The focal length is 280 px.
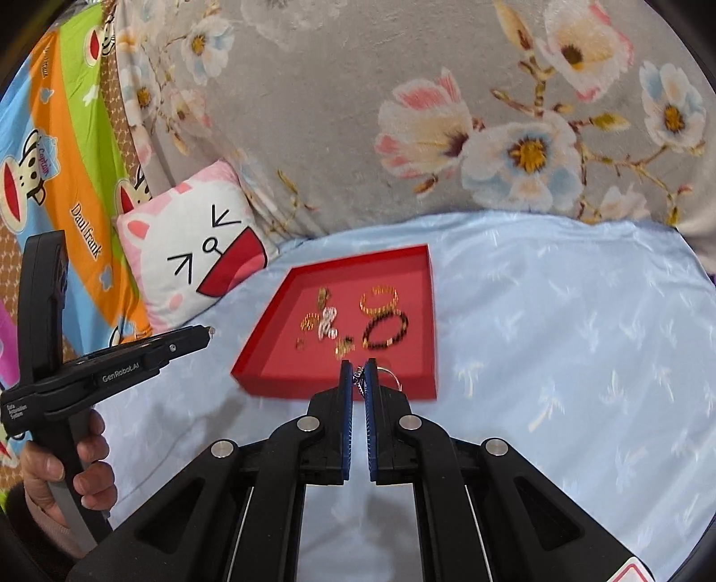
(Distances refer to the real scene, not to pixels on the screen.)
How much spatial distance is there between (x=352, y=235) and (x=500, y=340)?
0.37 metres

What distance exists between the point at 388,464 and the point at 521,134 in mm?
458

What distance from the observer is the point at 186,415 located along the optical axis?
0.33 m

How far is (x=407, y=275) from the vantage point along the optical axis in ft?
1.46

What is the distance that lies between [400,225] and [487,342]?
0.979 feet

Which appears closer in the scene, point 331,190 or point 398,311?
point 398,311

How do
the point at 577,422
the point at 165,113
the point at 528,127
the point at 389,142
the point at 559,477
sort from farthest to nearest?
1. the point at 165,113
2. the point at 389,142
3. the point at 528,127
4. the point at 577,422
5. the point at 559,477

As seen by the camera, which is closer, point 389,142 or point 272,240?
point 389,142

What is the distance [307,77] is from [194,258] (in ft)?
1.40

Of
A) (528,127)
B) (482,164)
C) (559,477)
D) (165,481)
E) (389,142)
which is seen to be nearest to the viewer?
(559,477)

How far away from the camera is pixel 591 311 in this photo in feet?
0.83

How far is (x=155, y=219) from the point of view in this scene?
1.611 feet

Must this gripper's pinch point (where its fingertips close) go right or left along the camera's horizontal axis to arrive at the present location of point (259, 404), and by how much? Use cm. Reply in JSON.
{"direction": "left", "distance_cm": 12.8}

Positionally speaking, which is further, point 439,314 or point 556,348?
point 439,314

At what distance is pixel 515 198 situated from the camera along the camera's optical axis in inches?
16.17

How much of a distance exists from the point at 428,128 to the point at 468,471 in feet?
1.49

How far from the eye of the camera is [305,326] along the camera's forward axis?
1.370 feet

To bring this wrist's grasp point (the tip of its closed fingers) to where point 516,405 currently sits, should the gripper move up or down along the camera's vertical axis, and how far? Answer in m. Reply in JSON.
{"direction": "down", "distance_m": 0.065}

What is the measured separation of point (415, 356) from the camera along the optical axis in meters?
0.32

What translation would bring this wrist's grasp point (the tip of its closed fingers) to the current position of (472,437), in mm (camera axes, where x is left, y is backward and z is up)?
(-103, -91, -89)

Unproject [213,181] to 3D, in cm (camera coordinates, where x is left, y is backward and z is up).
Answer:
(36.0, -56.8, 29.4)

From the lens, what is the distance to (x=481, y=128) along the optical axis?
337 millimetres

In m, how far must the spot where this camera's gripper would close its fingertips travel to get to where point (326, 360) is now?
0.23

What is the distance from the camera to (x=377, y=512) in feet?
0.61

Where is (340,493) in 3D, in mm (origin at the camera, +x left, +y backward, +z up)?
(18, -210, -176)

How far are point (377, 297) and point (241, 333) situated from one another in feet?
0.80

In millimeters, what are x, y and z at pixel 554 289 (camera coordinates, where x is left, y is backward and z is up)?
(-261, -305, 16)
